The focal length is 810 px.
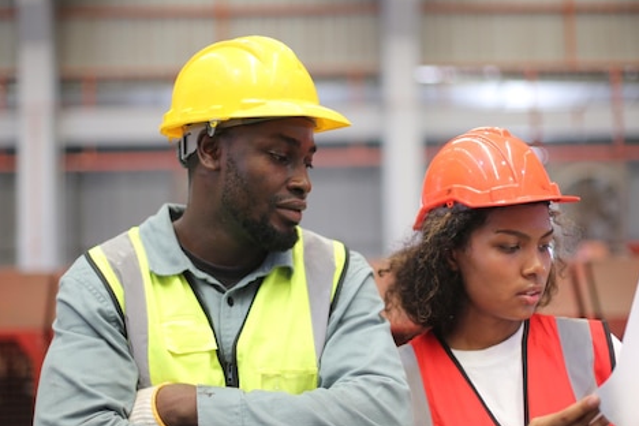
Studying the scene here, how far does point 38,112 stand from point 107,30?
5.40ft

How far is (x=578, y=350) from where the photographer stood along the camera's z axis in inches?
73.4

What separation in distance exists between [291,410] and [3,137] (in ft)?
35.6

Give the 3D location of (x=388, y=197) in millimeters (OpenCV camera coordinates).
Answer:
(943, -214, 11126)

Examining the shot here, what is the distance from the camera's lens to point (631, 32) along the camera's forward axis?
39.0ft

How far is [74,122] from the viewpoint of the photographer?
11439mm

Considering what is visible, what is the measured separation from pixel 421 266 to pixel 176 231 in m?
0.61

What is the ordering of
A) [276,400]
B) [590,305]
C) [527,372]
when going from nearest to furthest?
[276,400] → [527,372] → [590,305]

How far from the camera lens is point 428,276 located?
6.62 ft

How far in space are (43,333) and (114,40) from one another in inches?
350

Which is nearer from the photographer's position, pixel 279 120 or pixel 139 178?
pixel 279 120

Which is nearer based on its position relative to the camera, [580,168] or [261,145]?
[261,145]

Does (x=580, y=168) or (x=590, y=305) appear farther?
(x=580, y=168)

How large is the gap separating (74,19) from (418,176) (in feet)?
17.8

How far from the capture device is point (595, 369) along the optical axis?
6.02 ft

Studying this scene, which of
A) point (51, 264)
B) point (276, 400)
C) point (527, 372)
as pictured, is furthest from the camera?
point (51, 264)

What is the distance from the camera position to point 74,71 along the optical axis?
11.8 m

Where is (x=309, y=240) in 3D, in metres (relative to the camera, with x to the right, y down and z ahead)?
(-0.02, 0.07, 1.89)

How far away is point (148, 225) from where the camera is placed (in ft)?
6.07

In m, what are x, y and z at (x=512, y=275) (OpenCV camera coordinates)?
(0.44, 0.14, 1.85)

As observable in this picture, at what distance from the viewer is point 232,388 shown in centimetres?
157

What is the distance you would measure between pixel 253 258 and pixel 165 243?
194mm

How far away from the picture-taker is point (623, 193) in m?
11.1
